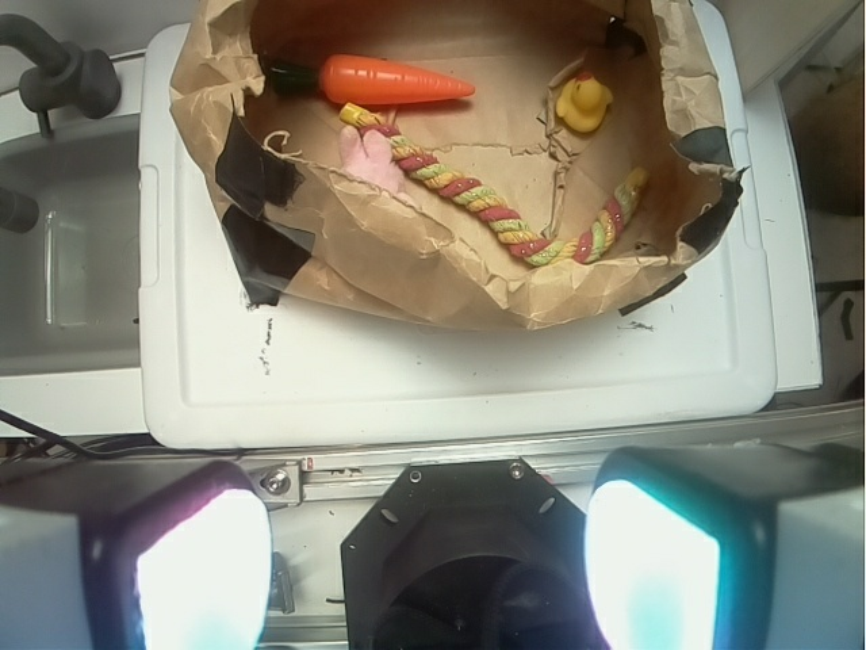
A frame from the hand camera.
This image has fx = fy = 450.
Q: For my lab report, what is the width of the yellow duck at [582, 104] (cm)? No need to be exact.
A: 3 cm
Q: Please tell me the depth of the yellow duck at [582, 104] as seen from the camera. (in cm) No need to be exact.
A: 27 cm
